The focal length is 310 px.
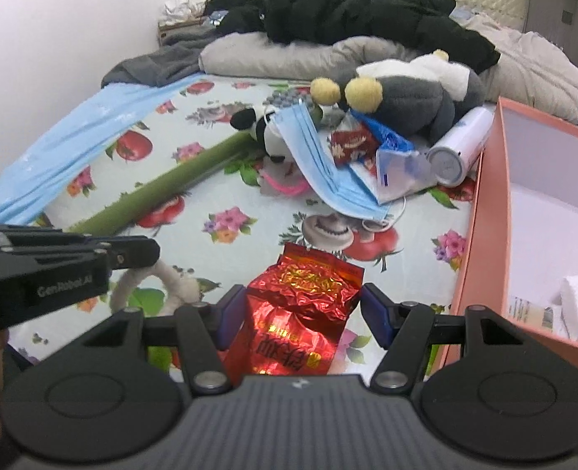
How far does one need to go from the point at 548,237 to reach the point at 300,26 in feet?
2.269

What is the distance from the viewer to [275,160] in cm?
36.0

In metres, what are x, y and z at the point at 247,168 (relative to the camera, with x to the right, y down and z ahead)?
(-0.057, -0.091, 0.416)

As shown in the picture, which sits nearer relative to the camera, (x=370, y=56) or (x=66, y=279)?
(x=66, y=279)

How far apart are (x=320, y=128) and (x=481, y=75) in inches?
16.02

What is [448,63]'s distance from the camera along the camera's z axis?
418 mm

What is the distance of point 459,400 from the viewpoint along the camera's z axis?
46mm

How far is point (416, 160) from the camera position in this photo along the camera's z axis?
33.4cm

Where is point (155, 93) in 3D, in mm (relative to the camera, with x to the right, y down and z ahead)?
(-336, -345, 659)

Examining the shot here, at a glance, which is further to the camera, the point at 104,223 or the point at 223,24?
the point at 223,24

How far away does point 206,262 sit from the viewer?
0.307m

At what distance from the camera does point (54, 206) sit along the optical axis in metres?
0.314

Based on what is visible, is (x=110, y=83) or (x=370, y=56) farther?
(x=110, y=83)

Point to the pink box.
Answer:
(492,226)

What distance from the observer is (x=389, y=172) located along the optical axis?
0.337 m

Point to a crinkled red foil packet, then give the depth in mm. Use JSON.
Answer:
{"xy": [300, 304], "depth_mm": 136}

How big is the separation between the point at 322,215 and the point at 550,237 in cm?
29.6

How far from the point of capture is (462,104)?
0.421 m

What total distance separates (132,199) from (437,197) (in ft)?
1.252
